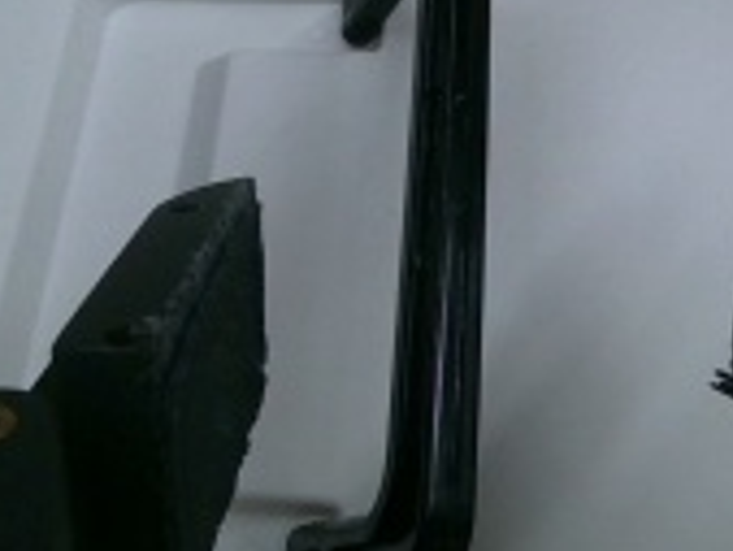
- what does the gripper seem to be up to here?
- it looks like it's reaching for a black handle, maybe to pull something open.
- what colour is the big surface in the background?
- white or light grey
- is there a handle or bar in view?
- yes, there's a long handle-like bar running up the photo.
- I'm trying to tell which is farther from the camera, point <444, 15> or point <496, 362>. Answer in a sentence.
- That would be point <496, 362>.
